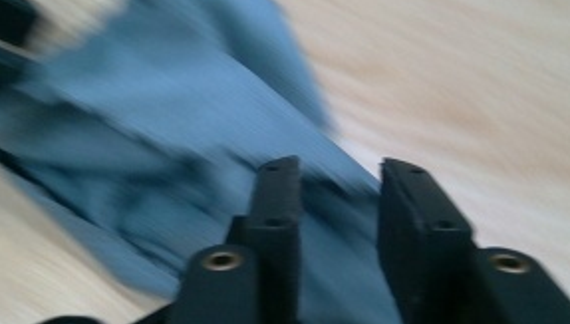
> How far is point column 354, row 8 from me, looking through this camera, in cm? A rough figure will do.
Around 23 cm.
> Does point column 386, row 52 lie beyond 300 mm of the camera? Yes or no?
No.
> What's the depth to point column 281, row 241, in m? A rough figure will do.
Around 0.07 m.
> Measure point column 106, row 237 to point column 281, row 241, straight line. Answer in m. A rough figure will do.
Around 0.10 m.
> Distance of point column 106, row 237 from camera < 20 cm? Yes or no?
Yes.
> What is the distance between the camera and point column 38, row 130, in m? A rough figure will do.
Around 0.16 m.
